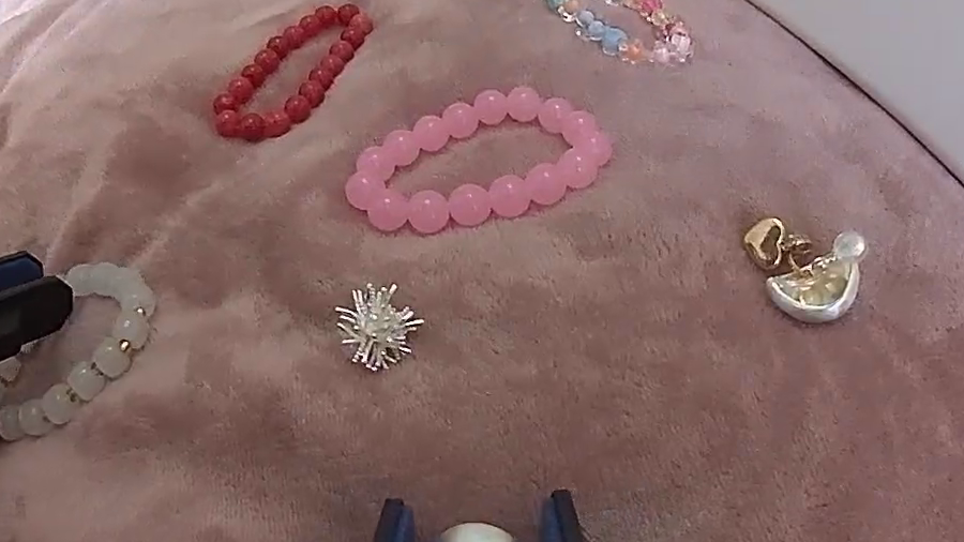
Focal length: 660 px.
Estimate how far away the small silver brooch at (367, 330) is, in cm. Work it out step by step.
Real size ~ 1.8 cm
Edge pixels: (342, 343), (410, 309)
Size in the image = sqrt((410 - 342)**2 + (343 - 309)**2) = 76 px
Distance from the camera = focal length * real size / size in the image = 660 * 1.8 / 76 = 15.6 cm
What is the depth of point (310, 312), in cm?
15.5
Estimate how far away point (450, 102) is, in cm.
20.5
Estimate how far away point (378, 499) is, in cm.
12.5
